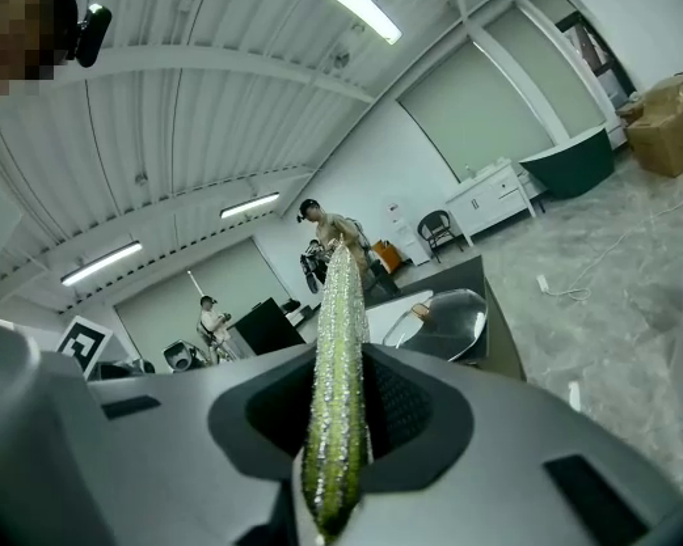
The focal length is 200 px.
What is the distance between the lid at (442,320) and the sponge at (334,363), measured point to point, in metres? around 0.520 m
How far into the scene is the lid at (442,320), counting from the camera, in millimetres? around 506 mm
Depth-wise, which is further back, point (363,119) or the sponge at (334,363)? point (363,119)
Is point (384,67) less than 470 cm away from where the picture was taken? yep
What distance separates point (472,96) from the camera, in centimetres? around 185.4 cm
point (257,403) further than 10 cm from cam nope
